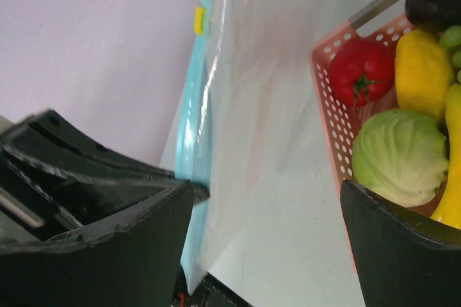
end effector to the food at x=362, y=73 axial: 19.8 centimeters
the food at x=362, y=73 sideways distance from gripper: 11.2 centimeters to the right
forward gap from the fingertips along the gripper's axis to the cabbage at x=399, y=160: 6.9 centimeters
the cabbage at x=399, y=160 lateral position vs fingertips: 11.8 centimeters to the right
